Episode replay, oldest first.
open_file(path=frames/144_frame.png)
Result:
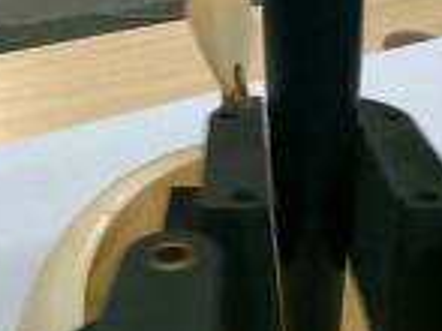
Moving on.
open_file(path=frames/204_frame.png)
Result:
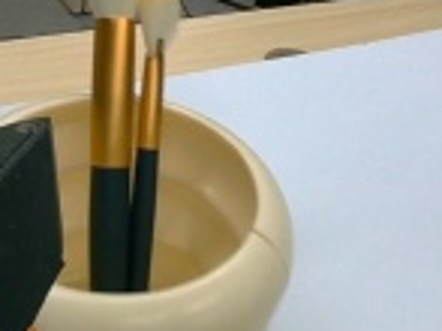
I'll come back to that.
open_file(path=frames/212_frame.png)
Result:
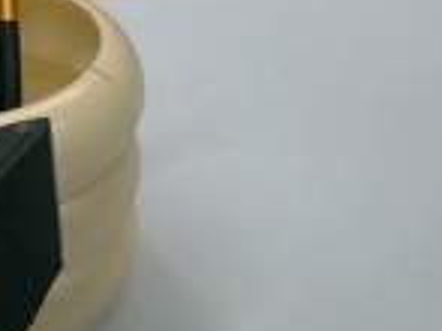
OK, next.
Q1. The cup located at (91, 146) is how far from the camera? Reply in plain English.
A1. 18.4 centimeters from the camera.

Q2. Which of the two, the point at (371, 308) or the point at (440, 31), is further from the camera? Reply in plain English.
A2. The point at (440, 31) is the farther one.

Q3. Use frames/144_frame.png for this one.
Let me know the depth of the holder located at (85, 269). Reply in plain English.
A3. About 12.4 centimeters.

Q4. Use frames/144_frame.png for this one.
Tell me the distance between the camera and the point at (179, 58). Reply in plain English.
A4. It's roughly 38.4 centimeters from the lens.

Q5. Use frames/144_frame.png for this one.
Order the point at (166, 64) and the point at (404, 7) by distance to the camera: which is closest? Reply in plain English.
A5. That's the point at (166, 64).

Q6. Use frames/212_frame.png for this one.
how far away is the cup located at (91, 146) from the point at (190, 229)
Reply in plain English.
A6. roughly 10.6 centimeters

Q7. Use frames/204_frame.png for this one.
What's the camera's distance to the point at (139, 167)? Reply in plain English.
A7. 20.5 centimeters or so.

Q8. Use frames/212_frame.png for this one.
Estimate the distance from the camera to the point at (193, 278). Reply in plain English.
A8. Roughly 26.3 centimeters.

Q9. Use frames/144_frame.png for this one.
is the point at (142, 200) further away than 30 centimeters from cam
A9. no

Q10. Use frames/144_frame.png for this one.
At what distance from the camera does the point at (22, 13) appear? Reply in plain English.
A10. I'd say 158.0 centimeters.

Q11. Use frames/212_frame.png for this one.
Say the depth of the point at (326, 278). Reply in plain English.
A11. 26.9 centimeters, roughly.

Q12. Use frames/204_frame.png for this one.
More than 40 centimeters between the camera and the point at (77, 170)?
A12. no

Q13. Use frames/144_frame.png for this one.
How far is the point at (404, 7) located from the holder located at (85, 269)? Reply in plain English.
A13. The distance is about 38.0 centimeters.

